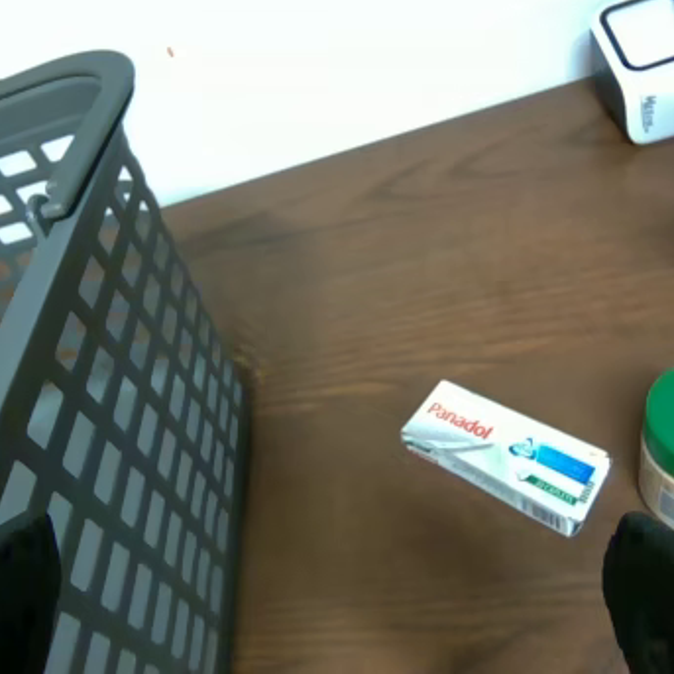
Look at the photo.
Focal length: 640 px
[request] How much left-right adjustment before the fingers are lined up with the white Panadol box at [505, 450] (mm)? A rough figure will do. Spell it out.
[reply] Right one hundred seven millimetres
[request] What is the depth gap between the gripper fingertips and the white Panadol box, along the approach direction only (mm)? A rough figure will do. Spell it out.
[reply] Two hundred forty-six millimetres
